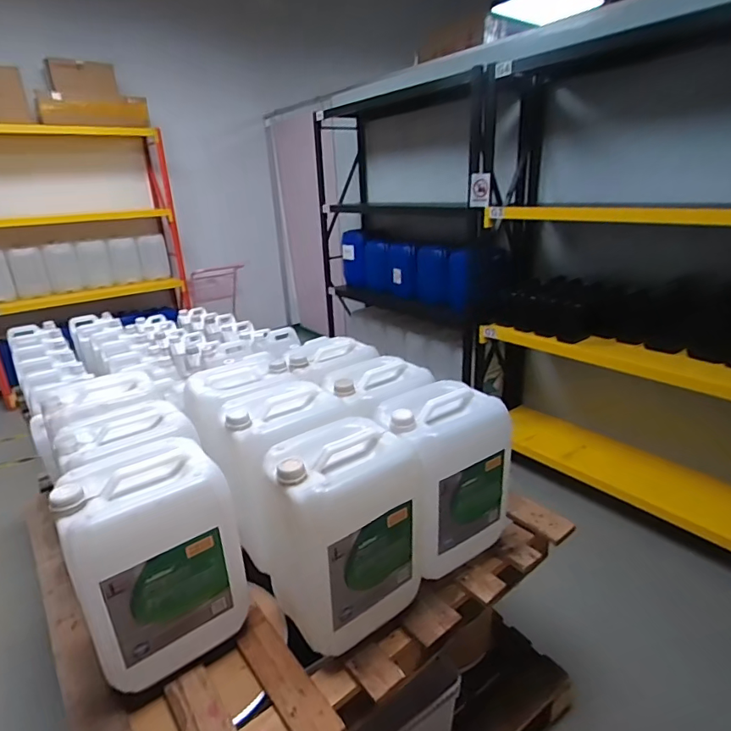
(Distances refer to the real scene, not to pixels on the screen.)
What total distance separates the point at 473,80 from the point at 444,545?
222.2 centimetres

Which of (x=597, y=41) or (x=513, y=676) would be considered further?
(x=597, y=41)

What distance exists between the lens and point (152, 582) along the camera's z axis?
817 mm

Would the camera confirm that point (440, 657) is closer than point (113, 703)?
No

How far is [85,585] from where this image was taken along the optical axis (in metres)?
0.76

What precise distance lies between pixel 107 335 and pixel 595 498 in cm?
248.4

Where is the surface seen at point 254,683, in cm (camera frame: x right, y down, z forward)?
(-21.5, 61.7, 91.9)

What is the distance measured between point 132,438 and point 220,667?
506 millimetres

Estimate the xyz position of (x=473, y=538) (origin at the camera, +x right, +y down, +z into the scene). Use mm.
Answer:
(259, 416, 1139)

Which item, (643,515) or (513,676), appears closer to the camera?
(513,676)

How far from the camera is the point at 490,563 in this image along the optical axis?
3.827 feet

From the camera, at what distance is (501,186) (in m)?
2.55

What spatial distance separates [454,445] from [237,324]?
165.0cm

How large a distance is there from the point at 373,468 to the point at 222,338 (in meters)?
1.54

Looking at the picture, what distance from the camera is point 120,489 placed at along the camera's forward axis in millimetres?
856

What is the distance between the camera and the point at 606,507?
2.40m

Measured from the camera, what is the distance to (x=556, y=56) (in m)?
2.12

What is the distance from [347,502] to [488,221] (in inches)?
80.65

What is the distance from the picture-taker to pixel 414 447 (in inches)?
37.13

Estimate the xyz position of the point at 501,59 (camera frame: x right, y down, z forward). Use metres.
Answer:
(0.616, -1.381, 2.141)

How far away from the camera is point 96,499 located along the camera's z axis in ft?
2.72

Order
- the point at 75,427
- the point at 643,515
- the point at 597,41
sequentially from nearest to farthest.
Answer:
the point at 75,427
the point at 597,41
the point at 643,515

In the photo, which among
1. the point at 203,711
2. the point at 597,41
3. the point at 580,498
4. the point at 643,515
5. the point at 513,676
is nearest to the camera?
the point at 203,711
